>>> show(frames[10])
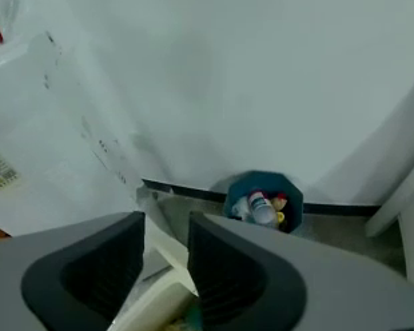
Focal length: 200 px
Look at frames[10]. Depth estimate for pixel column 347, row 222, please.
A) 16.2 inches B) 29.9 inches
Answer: B) 29.9 inches
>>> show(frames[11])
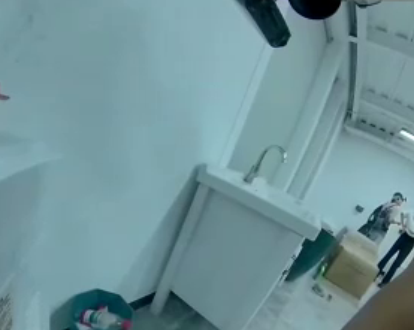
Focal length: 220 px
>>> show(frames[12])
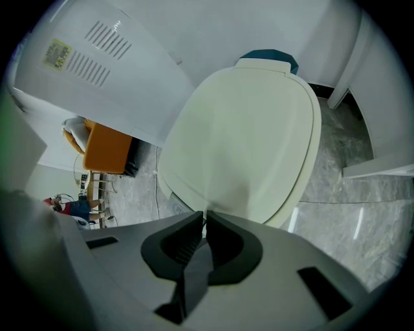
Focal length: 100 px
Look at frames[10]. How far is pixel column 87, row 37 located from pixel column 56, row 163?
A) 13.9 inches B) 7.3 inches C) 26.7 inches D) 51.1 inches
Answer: A) 13.9 inches
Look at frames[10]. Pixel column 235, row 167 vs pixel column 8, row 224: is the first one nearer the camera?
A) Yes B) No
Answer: B) No
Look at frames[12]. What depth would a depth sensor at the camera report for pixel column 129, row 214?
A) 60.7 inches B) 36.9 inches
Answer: B) 36.9 inches
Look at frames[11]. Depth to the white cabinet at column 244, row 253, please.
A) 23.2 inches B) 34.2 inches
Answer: B) 34.2 inches
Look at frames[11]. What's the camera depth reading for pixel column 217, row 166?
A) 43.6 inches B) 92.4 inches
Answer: A) 43.6 inches
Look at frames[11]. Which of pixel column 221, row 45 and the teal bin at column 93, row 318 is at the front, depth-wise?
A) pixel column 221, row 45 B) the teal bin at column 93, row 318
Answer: B) the teal bin at column 93, row 318
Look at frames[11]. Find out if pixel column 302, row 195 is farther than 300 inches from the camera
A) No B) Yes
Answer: A) No
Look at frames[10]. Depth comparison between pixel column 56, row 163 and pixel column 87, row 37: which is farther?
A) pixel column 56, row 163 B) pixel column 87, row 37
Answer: B) pixel column 87, row 37
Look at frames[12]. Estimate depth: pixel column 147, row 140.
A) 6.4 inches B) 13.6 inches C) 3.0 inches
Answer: B) 13.6 inches
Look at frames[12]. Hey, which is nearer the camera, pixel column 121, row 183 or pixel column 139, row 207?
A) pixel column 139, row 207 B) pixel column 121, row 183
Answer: A) pixel column 139, row 207
